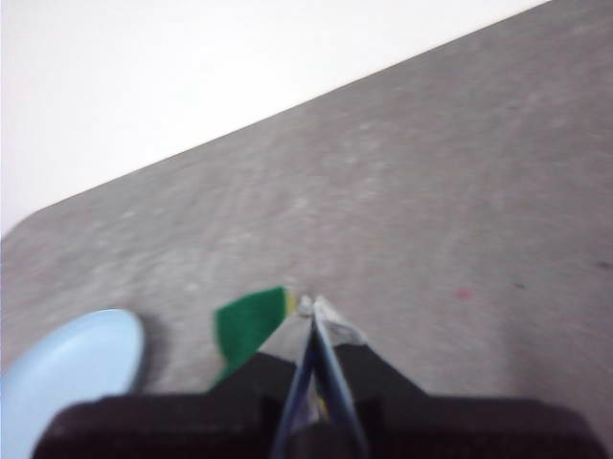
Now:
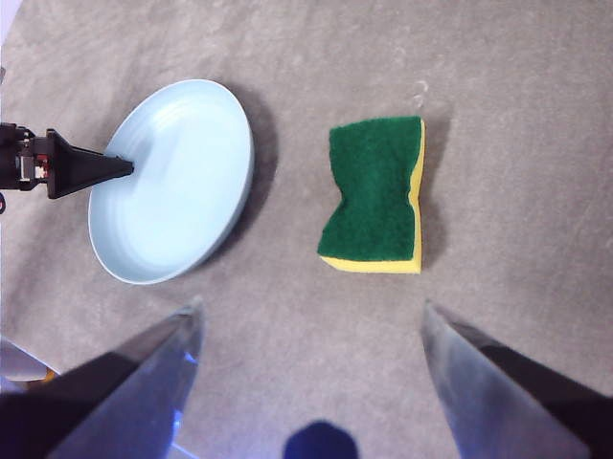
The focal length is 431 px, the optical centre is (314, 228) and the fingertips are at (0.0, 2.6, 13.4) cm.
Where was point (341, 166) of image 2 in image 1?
[224, 334]
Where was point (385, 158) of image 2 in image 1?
[258, 318]
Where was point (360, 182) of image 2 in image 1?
[240, 340]
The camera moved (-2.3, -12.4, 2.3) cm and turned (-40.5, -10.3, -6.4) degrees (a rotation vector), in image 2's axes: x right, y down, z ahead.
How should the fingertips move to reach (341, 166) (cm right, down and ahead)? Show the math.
Match in image 1: (224, 334)
Lens distortion: small
Without the rotation = (224, 334) rotated by (40.5, 10.3, 6.4) degrees = (308, 5)
Shift in y = 5 − 166 = -161 px
Pixels from centre = 5 − 228 = -223 px
Depth = (focal length × move down − pixels from centre × move ahead) ÷ shift = (431 × (-12.4) − (-223) × 2.3) ÷ (-161) = (-5344.4 − (-512.9)) ÷ (-161) = -4831.5 ÷ (-161) = 30.0 cm
Right of the camera = (x − centre x) × depth ÷ focal length = (341 − 314) × 30.0 ÷ 431 = 1.9 cm
Down from the camera = (y − centre y) × depth ÷ focal length = (166 − 228) × 30.0 ÷ 431 = -4.3 cm
From the fingertips = (right, down, depth) − fingertips = (1.9, -4.3, 30.0) − (0.0, 2.6, 13.4) = (1.9, -6.9, 16.6) cm
If I closed now, would that point be between the fingertips? no
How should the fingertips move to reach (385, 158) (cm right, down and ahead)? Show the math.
Match in image 1: (258, 318)
Lens distortion: small
Without the rotation = (258, 318) rotated by (40.5, 10.3, 6.4) degrees = (346, -11)
Shift in y = -11 − 158 = -169 px
Pixels from centre = -11 − 228 = -239 px
Depth = (focal length × move down − pixels from centre × move ahead) ÷ shift = (431 × (-12.4) − (-239) × 2.3) ÷ (-169) = (-5344.4 − (-549.7)) ÷ (-169) = -4794.7 ÷ (-169) = 28.4 cm
Right of the camera = (x − centre x) × depth ÷ focal length = (385 − 314) × 28.4 ÷ 431 = 4.7 cm
Down from the camera = (y − centre y) × depth ÷ focal length = (158 − 228) × 28.4 ÷ 431 = -4.6 cm
From the fingertips = (right, down, depth) − fingertips = (4.7, -4.6, 28.4) − (0.0, 2.6, 13.4) = (4.7, -7.2, 15.0) cm
If I closed now, would that point be between the fingertips? no
